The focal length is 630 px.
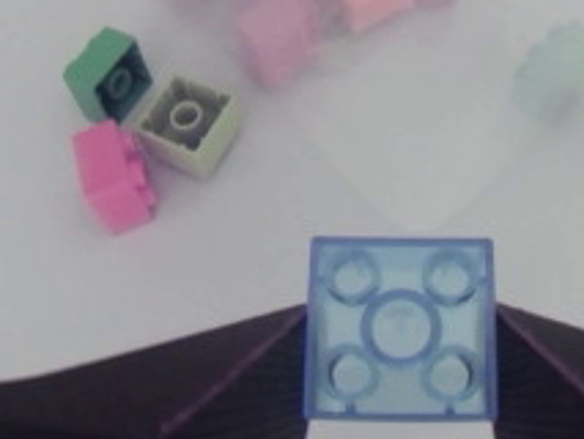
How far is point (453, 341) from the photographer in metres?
0.095

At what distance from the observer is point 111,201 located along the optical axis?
0.751ft

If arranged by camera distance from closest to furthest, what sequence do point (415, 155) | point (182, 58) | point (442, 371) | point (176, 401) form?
1. point (176, 401)
2. point (442, 371)
3. point (415, 155)
4. point (182, 58)

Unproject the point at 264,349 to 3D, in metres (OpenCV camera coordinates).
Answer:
(-0.004, 0.017, 0.078)

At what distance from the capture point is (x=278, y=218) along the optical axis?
0.245 metres

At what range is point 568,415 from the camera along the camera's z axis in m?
0.060

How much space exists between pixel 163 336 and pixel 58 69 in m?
0.150

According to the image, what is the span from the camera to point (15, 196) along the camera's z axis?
262 millimetres

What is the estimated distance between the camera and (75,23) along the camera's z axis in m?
0.308

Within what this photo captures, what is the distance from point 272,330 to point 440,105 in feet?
0.646

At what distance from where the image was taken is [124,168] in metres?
0.225

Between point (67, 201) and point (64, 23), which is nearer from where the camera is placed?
point (67, 201)

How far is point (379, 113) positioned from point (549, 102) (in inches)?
3.03

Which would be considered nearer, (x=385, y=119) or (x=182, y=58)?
(x=385, y=119)

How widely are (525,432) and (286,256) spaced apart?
6.48 inches

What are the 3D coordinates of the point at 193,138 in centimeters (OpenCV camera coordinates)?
(-4.0, -3.1, 24.6)

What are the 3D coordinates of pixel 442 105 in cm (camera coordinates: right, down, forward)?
(6.5, -4.9, 26.1)

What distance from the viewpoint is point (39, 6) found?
31.8 cm

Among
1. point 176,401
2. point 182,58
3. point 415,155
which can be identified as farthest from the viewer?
point 182,58

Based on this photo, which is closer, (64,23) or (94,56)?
(94,56)

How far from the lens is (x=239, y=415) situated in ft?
0.226

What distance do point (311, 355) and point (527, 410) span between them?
36 mm

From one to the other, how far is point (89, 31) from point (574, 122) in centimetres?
24.3
